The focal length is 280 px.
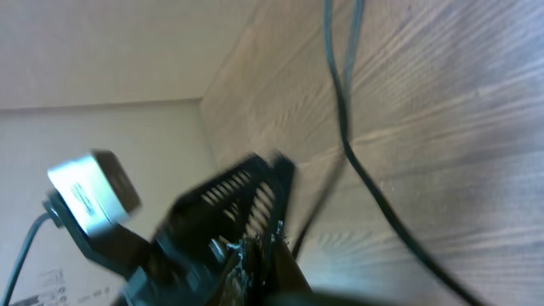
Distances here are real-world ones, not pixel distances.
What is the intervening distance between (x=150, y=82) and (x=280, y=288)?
2.918 ft

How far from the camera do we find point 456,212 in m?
0.36

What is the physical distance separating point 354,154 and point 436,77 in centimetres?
18.0

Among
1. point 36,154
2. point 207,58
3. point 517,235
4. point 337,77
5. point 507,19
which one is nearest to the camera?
point 507,19

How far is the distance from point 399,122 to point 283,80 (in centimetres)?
28.9

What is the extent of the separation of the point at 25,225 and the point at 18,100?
0.36 meters

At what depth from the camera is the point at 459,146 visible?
1.119 feet

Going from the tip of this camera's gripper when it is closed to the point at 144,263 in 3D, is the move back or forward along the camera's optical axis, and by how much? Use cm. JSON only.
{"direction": "forward", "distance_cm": 5.6}

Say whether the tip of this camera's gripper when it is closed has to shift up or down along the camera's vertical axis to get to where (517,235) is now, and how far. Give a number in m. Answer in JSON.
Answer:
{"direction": "down", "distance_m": 0.060}

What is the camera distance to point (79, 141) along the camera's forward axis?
0.90 metres

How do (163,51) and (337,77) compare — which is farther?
(163,51)

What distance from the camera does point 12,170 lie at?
2.698 ft

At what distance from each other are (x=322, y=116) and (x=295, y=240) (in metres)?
0.34

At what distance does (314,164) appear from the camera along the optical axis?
58.2cm

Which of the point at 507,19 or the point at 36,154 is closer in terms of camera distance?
the point at 507,19

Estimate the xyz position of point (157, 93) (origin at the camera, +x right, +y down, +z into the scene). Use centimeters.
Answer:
(-37.6, -19.4, 92.3)

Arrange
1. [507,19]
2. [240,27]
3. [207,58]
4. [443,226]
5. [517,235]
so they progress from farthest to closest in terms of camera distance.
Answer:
[207,58] > [240,27] > [443,226] > [517,235] > [507,19]

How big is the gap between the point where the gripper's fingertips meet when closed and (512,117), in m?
0.34

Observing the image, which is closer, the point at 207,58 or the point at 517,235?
the point at 517,235

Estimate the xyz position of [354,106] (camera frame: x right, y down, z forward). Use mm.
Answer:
(142, -76, 464)

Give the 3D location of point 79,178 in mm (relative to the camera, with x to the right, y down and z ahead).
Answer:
(-96, 14, 138)

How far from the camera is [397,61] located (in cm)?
38.7

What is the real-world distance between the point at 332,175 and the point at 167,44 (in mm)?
511

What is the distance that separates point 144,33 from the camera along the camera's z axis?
621mm

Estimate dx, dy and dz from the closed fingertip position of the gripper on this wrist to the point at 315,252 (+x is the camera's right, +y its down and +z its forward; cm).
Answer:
(10.7, 19.9, 54.3)

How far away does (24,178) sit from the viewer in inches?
32.58

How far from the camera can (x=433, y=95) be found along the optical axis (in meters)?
0.35
